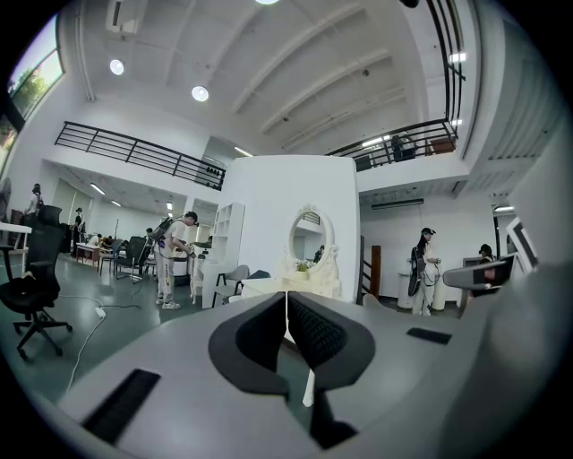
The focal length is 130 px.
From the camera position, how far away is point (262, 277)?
5.554 feet

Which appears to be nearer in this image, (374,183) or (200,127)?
(374,183)

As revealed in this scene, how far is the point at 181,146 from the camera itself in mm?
3217

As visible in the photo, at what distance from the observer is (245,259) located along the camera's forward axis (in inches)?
85.85

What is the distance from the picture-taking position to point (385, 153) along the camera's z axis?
7.605 ft

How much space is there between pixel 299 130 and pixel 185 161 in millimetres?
4612

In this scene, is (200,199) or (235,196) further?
(200,199)

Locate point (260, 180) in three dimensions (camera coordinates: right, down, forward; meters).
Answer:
(-0.424, -0.828, 2.294)

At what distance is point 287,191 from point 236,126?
4.793 meters

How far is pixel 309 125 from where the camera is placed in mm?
4769

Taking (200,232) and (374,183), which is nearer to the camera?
(374,183)

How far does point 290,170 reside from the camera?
69.91 inches

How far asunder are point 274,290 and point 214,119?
5.777 m

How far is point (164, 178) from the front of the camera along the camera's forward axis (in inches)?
112.77

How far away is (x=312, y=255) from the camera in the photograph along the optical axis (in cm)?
130.0

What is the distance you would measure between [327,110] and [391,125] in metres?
2.365

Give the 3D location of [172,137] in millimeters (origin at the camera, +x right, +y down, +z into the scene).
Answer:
(-3472, -2778, 2982)

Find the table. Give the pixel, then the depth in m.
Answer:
(268, 286), 1.212 m
